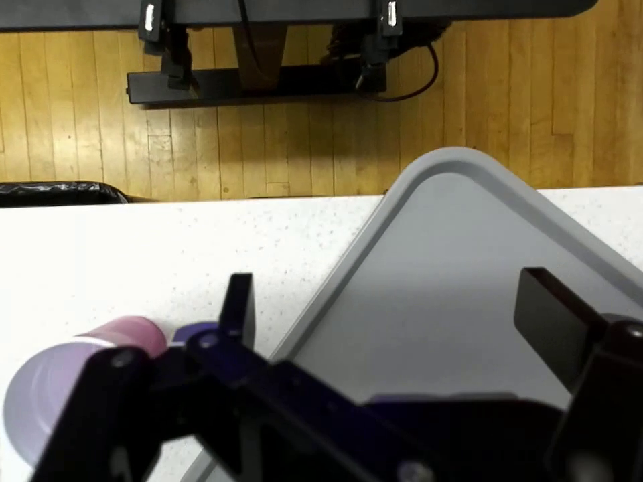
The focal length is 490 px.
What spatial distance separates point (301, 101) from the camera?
4.106 ft

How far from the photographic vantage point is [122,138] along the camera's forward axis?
4.021ft

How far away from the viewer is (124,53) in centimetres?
120.3

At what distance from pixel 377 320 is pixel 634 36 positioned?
4.544 ft

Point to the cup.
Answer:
[135,333]

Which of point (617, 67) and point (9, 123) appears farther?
point (617, 67)

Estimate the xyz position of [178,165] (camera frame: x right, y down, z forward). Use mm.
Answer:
(-372, -197, 1248)

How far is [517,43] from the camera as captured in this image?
1324 mm

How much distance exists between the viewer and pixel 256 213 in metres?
0.399

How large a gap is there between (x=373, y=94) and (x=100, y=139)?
2.337 feet

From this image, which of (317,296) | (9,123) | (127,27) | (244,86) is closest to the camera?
(317,296)

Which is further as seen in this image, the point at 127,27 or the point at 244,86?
the point at 244,86

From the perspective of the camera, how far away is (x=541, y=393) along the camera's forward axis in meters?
0.443

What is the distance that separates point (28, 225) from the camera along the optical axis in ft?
1.237

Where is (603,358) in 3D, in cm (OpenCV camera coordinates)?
(5.5, 2.3, 9.9)

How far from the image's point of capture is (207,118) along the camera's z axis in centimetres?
124.2

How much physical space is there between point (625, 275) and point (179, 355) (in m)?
0.424

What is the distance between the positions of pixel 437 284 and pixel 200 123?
977 mm
